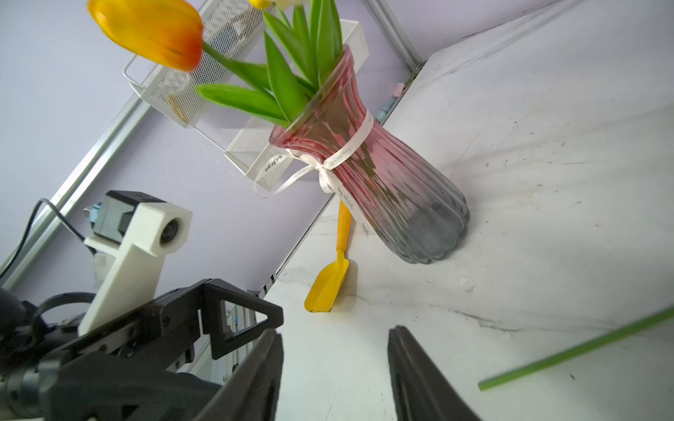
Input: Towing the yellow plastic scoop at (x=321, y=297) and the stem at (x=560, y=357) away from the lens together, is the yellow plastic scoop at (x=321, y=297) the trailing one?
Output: no
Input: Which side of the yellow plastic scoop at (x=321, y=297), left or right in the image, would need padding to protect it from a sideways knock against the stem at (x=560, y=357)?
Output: right
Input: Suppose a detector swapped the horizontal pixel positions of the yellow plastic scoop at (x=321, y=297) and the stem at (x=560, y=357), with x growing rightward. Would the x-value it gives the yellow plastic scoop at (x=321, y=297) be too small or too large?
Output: too large
